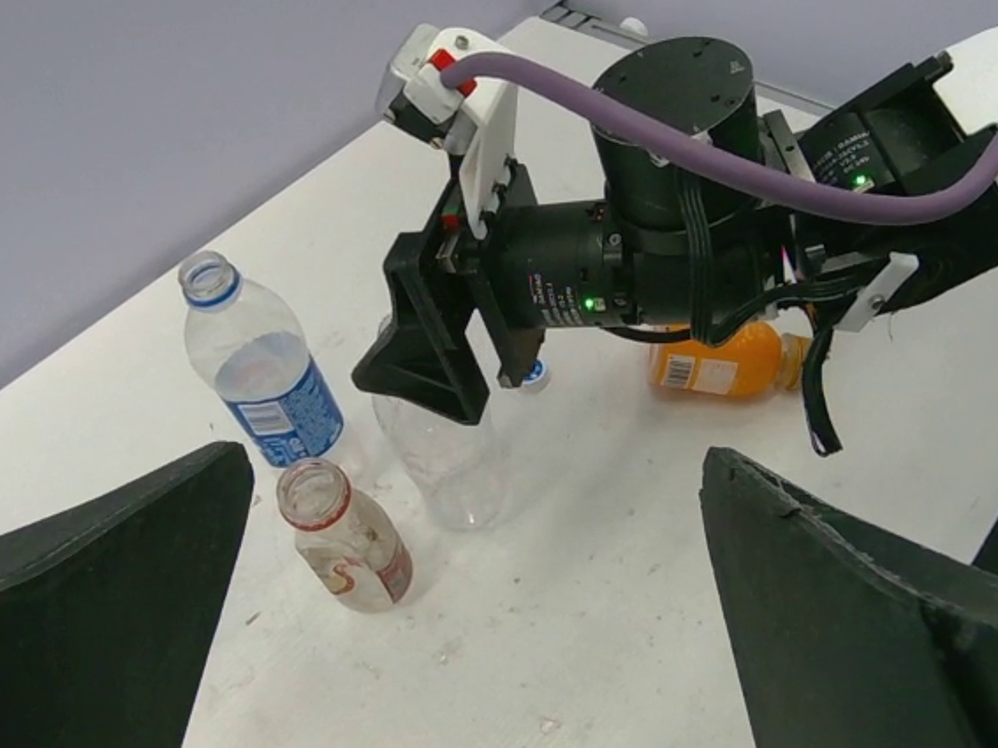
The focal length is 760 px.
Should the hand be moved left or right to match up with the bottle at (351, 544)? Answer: Left, that's it.
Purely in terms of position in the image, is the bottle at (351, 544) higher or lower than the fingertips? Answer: The bottle at (351, 544) is lower in the image.
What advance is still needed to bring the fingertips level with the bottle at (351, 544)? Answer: About 0.122 m, forward only.
